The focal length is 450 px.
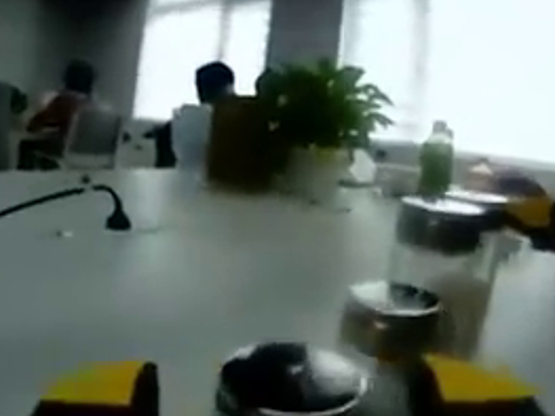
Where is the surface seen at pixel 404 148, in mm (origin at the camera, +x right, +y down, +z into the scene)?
(798, -366, 2684)

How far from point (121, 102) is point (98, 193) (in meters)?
4.07

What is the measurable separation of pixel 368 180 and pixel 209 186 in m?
0.64

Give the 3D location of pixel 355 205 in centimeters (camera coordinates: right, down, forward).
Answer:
(19.3, -0.4, 108.0)

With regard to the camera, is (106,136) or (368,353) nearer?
(368,353)

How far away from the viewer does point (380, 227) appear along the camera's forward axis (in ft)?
2.73

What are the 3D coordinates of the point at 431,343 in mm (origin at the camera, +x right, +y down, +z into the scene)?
(67, 61, 180)

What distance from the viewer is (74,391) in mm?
98

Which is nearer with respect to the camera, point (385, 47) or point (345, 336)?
point (345, 336)

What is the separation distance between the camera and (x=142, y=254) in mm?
499

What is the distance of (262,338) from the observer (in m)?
0.33

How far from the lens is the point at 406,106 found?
2659mm

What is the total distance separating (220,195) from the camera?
1.02m

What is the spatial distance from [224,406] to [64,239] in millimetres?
468

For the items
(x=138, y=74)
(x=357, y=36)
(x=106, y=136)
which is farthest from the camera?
(x=138, y=74)

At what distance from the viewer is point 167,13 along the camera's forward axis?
4.03m

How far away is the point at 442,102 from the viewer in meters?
2.50

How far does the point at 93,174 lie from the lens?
1.13 m

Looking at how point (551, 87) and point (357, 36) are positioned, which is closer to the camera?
point (551, 87)

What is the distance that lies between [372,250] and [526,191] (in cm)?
47.6

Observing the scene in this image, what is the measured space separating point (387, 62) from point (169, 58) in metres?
2.25

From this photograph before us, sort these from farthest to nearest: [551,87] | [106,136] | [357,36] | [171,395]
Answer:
[357,36] → [106,136] → [551,87] → [171,395]

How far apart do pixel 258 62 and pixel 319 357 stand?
11.439 feet
